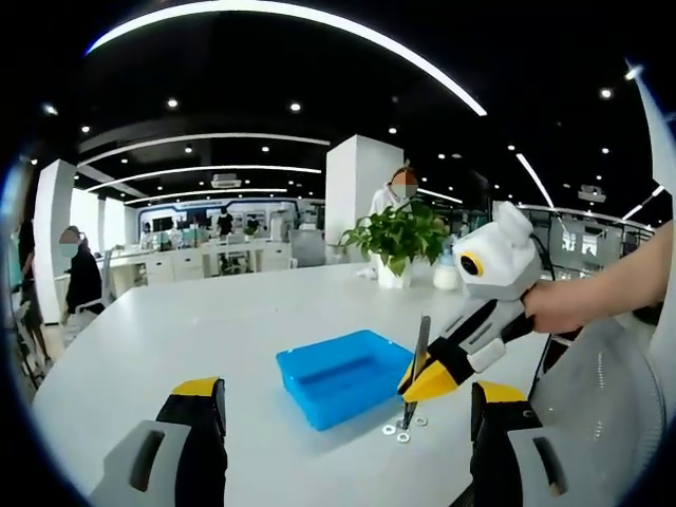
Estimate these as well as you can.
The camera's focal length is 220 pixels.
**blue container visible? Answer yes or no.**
yes

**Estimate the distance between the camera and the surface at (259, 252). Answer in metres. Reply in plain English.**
The distance between the lens and the surface at (259, 252) is 2.70 meters.

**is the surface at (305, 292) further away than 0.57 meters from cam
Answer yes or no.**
yes

